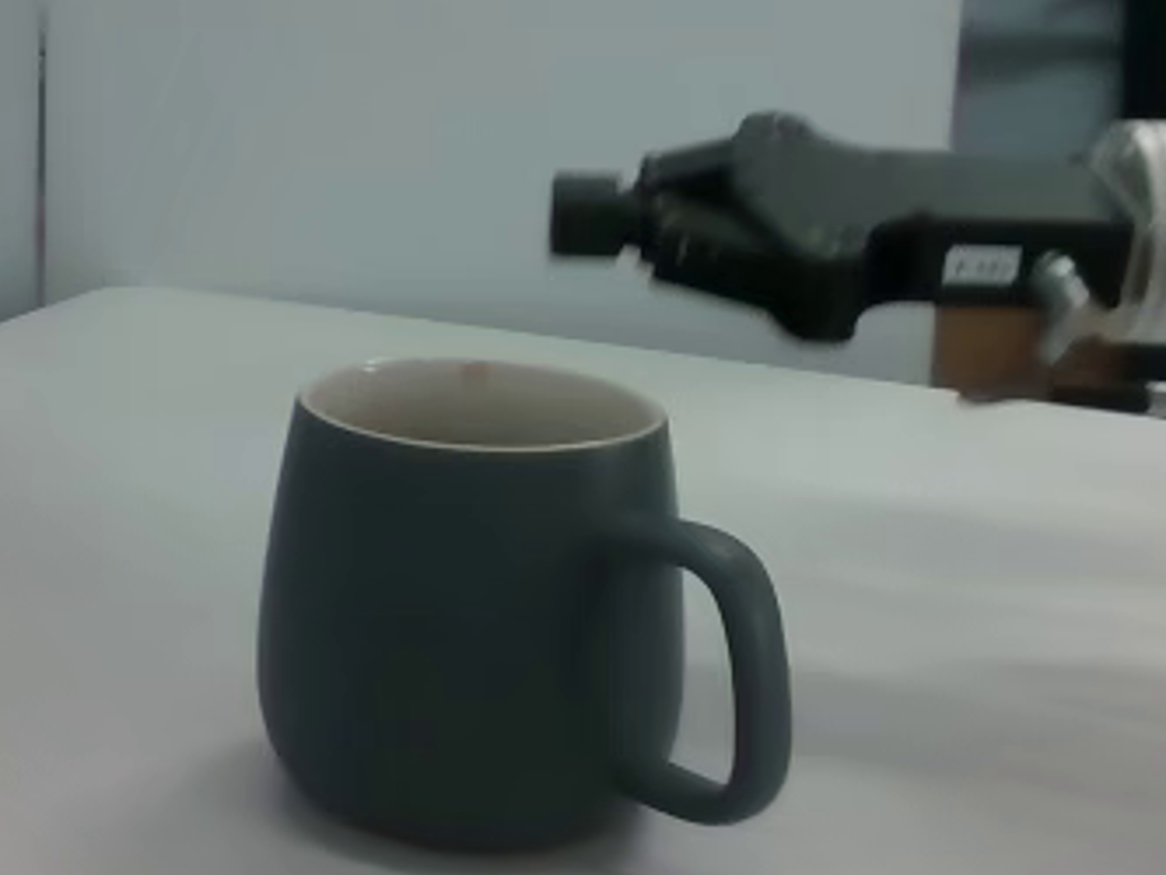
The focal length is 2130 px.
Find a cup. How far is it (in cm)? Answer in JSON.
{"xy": [484, 600], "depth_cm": 43.2}
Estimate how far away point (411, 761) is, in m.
0.439
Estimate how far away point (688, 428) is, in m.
0.774
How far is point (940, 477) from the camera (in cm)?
72.1
